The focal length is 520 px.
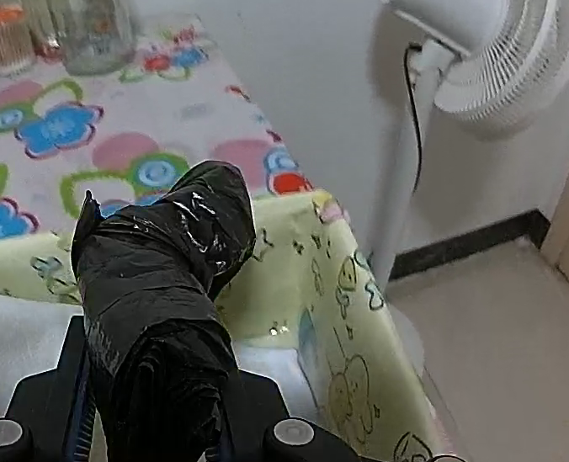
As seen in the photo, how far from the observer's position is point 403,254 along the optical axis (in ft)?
3.984

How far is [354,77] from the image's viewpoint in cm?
80.4

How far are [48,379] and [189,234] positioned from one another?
52mm

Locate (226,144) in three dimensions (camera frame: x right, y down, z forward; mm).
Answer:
(-46, -69, 407)

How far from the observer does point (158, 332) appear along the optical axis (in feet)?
0.283

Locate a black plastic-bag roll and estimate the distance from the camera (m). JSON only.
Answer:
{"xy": [166, 292], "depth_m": 0.101}

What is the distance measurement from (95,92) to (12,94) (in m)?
0.102

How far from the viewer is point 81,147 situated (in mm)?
405

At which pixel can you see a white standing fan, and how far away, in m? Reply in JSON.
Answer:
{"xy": [477, 39], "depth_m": 0.602}

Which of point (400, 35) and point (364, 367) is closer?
point (364, 367)

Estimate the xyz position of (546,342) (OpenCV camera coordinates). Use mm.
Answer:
(651, 267, 1126)

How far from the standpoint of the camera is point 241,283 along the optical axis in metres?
0.225

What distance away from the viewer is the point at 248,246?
0.146m

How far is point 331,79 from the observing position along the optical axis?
2.586 ft

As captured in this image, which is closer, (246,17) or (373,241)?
(246,17)

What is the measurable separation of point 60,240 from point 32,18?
50.4 centimetres

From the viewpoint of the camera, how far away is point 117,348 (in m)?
0.086

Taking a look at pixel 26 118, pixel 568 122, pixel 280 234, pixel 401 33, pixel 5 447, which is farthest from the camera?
pixel 568 122

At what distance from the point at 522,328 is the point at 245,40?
93.6cm
